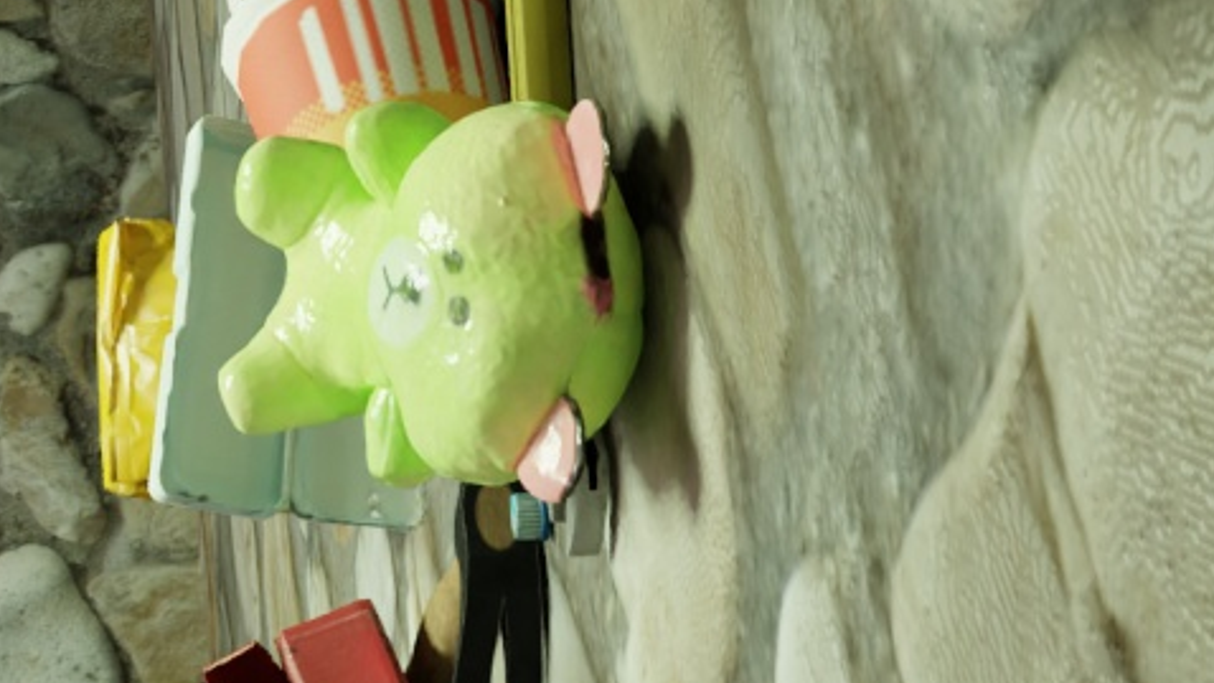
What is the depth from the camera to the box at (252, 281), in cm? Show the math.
Edges: (239, 121), (239, 517)
Actual size parallel to the image plane ≈ 19.4 cm
Size in pixels = 517 − 121 = 396 px
Focal length ≈ 2330 px
Depth = focal length × actual size ÷ size in pixels = 2330 × 19.4 ÷ 396 = 114.1 cm
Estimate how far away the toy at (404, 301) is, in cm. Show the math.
Edges: (225, 362), (639, 359)
Actual size parallel to the image plane ≈ 15.0 cm
Size in pixels = √((639 − 225)² + (362 − 359)²) = 414 px
Depth = focal length × actual size ÷ size in pixels = 2330 × 15.0 ÷ 414 = 84.4 cm
